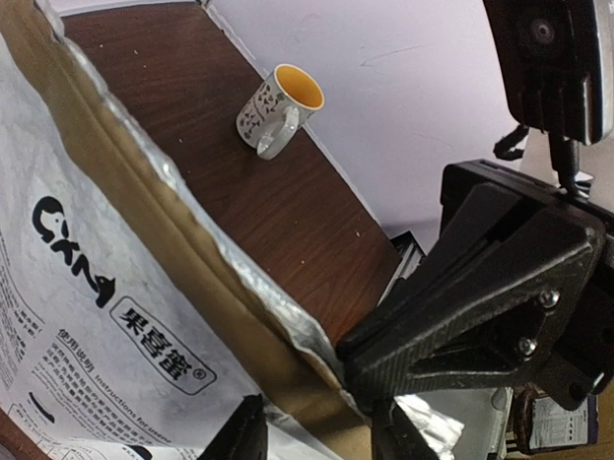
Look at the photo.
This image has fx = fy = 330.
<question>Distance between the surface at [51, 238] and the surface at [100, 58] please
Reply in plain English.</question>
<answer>The actual distance between the surface at [51, 238] and the surface at [100, 58] is close to 18.0 inches.</answer>
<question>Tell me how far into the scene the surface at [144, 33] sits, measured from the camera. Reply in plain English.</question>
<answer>The surface at [144, 33] sits 17.9 inches from the camera.</answer>
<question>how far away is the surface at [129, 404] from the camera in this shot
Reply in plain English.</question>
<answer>The surface at [129, 404] appears at a camera distance of 4.0 inches.</answer>
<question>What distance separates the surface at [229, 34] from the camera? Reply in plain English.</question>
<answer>The distance from the camera to the surface at [229, 34] comes out to 23.5 inches.</answer>
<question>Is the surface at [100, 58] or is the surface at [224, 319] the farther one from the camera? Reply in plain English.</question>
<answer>Given the surface at [100, 58] and the surface at [224, 319], the farther one from the lens is the surface at [100, 58].</answer>
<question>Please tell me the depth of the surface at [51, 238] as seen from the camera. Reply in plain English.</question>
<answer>The z-distance from the camera to the surface at [51, 238] is 3.4 inches.</answer>
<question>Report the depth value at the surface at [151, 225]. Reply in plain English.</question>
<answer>From the viewpoint of this photo, the surface at [151, 225] is 3.2 inches away.</answer>
